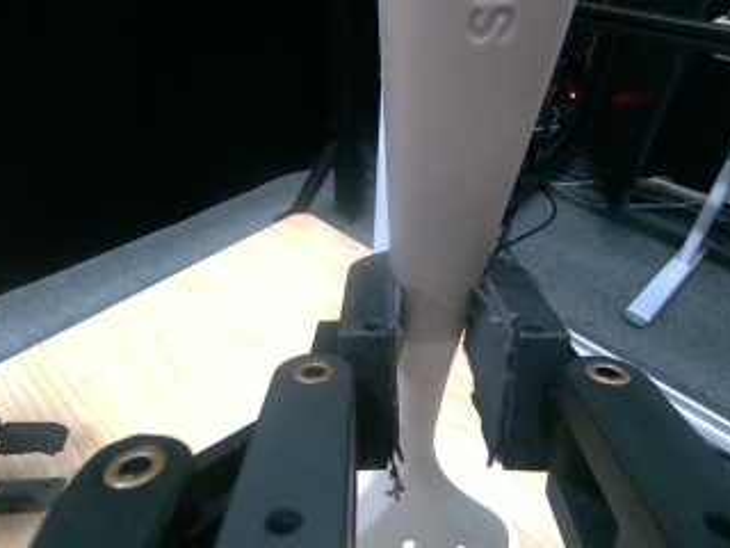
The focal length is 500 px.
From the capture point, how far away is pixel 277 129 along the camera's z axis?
1.596 metres

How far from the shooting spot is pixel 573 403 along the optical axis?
67mm

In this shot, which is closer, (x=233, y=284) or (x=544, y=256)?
(x=233, y=284)

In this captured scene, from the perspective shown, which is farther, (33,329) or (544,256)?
(544,256)

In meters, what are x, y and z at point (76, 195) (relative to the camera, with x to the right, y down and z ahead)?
(-0.721, -0.197, 1.261)

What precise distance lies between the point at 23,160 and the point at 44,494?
41.67 inches

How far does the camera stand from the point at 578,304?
4.650 ft

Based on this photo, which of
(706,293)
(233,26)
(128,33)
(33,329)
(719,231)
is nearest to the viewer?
(128,33)

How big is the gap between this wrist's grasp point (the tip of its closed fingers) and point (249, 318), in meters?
0.445

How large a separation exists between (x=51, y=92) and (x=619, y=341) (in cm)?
151.6

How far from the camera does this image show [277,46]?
1468 mm

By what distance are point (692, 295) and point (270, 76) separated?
1.430 meters

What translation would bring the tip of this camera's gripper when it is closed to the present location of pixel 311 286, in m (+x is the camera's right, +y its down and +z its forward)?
(-0.074, 0.008, 0.463)

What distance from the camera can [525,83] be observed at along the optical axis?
61mm

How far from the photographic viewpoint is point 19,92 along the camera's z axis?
108.5 centimetres

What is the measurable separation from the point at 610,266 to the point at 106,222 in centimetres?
149.7

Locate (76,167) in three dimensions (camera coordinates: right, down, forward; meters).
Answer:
(-0.705, -0.260, 1.231)

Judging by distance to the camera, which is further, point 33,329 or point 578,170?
point 578,170

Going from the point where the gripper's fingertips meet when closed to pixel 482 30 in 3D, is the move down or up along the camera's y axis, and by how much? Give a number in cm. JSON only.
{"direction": "up", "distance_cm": 3.4}

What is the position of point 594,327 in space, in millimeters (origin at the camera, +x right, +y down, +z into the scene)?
(636, 148, 1348)

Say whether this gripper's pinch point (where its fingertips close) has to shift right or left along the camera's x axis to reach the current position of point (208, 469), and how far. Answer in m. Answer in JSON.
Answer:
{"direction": "left", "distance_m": 0.032}

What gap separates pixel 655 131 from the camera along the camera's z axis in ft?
5.016

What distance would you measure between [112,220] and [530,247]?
4.133ft

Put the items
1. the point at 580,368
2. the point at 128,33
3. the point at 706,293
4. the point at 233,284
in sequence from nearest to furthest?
the point at 580,368 → the point at 233,284 → the point at 128,33 → the point at 706,293

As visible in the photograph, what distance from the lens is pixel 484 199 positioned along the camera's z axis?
74 millimetres

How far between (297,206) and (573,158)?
46.35 inches

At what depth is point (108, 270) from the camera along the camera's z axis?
4.681 feet
